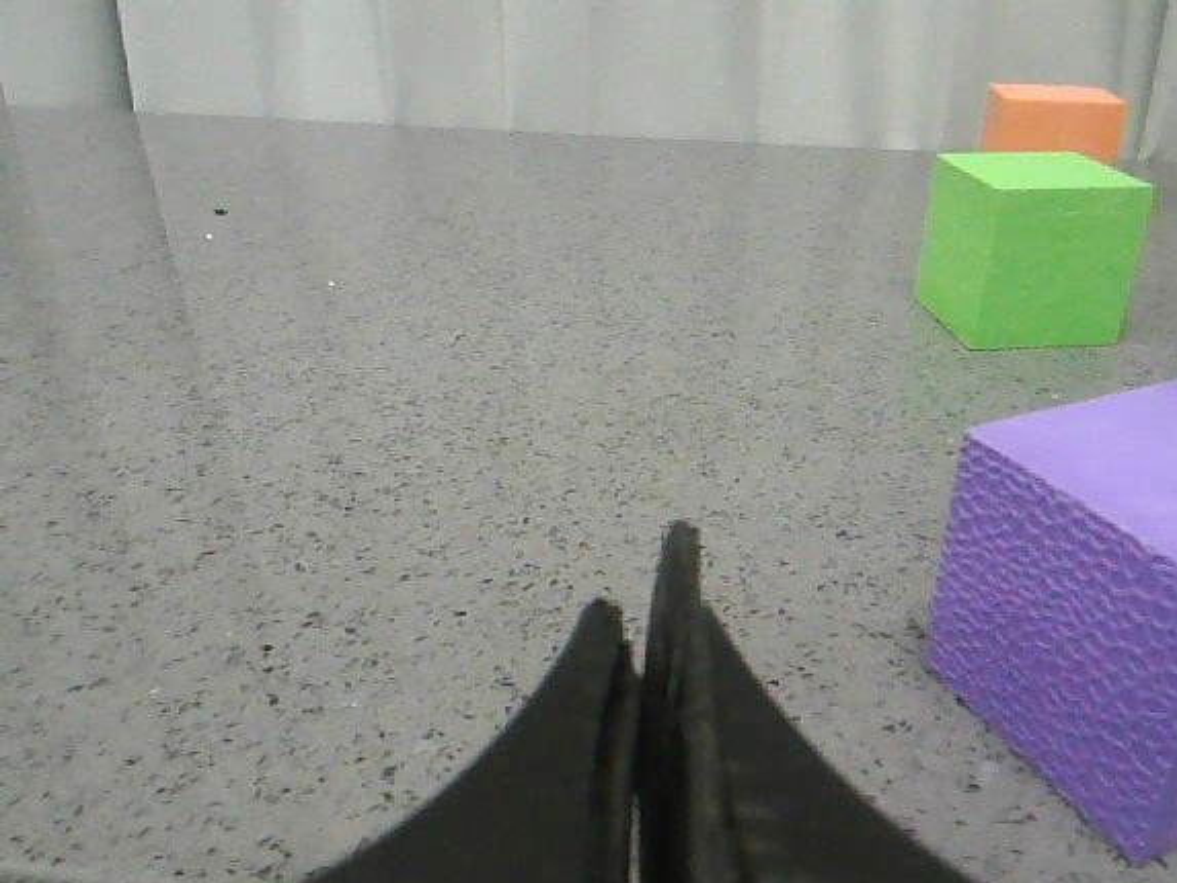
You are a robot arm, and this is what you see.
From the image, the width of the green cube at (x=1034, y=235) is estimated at 3 in.
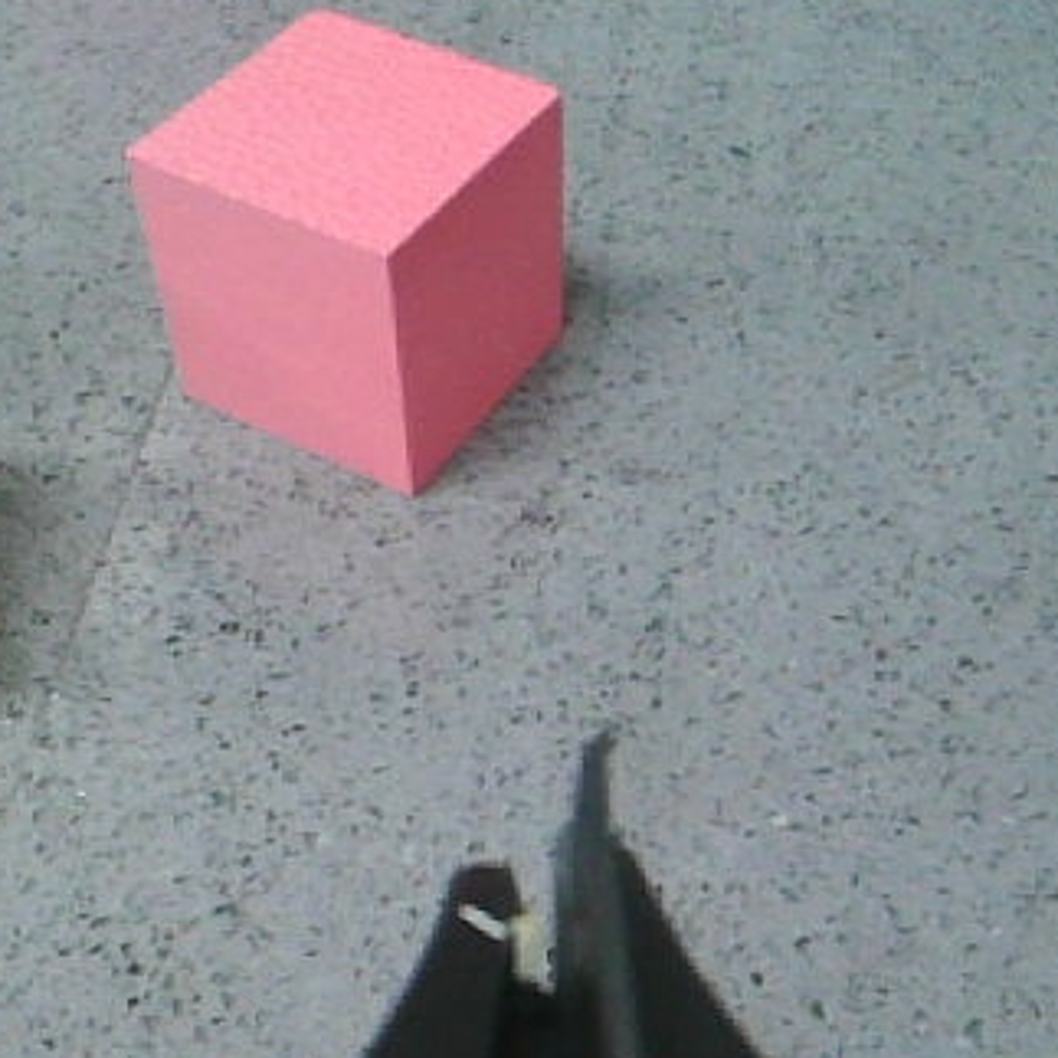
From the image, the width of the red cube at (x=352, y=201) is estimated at 4 in.
